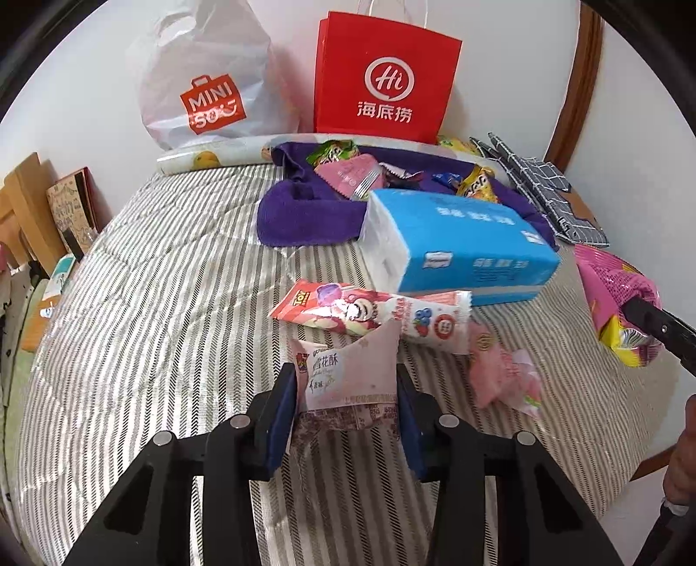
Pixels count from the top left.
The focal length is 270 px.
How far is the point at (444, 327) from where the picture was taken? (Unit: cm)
Depth: 14.9 cm.

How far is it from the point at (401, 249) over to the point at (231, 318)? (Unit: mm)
117 mm or so.

